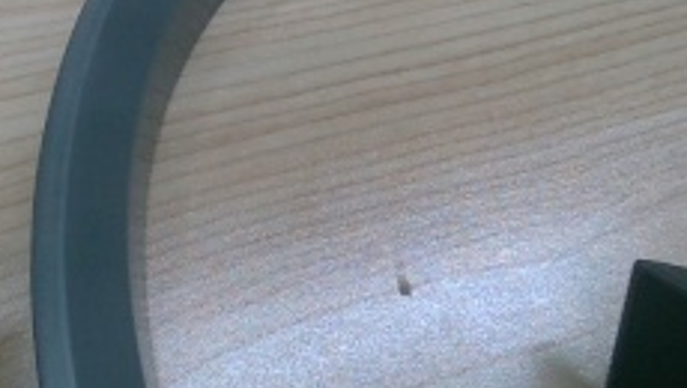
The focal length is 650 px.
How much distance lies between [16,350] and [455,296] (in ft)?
0.229

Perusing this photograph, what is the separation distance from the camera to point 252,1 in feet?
0.442

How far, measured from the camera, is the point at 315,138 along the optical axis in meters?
0.119

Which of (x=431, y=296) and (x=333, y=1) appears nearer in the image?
(x=431, y=296)

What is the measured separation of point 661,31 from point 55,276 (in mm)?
127

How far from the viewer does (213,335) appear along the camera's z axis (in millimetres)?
98

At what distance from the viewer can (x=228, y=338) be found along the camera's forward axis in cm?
9.8

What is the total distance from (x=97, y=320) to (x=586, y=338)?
2.97 inches

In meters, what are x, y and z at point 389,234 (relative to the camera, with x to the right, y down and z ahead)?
(0.007, 0.007, 0.112)

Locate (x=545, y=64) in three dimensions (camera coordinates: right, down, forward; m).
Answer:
(0.038, -0.025, 0.137)

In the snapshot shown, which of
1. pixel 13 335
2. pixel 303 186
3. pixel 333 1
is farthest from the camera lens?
pixel 333 1

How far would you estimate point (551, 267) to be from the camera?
113mm

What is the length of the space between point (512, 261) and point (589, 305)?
0.014 m

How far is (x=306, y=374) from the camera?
9.7 cm

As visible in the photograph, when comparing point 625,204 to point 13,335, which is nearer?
point 13,335

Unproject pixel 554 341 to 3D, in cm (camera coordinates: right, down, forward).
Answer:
(3.2, 2.3, 10.7)

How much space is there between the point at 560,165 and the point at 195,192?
65mm

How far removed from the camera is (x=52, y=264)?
7.6 centimetres

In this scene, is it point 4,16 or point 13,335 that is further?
point 4,16

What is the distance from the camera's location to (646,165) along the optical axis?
127mm

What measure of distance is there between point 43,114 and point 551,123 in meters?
0.094

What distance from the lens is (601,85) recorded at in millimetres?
136

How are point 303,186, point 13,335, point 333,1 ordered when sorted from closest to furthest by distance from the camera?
point 13,335, point 303,186, point 333,1
